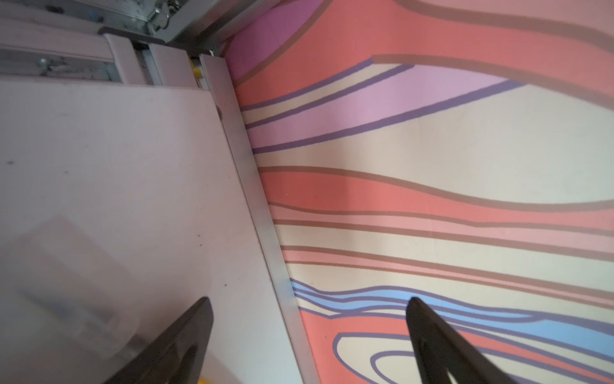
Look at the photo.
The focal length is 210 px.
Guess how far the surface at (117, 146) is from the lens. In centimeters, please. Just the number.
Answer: 8.1
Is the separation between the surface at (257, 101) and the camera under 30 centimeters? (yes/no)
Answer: Yes.
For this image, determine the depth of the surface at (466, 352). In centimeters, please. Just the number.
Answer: 6.5
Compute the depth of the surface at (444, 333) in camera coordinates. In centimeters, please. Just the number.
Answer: 7.2
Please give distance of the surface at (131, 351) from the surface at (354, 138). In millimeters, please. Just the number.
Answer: 136
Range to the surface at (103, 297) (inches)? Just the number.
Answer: 2.9
